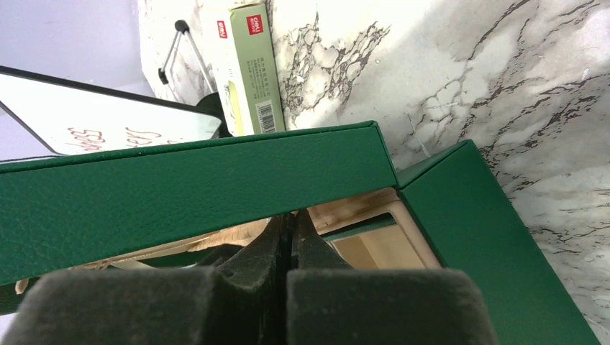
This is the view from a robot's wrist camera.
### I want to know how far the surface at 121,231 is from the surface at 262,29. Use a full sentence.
The surface at 121,231 and the surface at 262,29 sit about 0.203 meters from each other.

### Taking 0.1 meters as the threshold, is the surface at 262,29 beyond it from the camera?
yes

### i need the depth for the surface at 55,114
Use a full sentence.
The z-distance from the camera to the surface at 55,114 is 0.329 meters.

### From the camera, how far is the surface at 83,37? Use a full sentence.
The distance between the lens and the surface at 83,37 is 0.517 meters.

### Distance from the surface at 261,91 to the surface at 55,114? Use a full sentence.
A straight line from the surface at 55,114 to the surface at 261,91 would be 0.241 meters long.

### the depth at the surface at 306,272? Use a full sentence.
The surface at 306,272 has a depth from the camera of 0.034 meters.

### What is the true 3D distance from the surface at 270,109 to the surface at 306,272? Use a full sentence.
The straight-line distance between the surface at 270,109 and the surface at 306,272 is 0.249 meters.

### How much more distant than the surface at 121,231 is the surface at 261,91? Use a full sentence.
Relative to the camera, the surface at 261,91 is deeper than the surface at 121,231 by 0.177 meters.

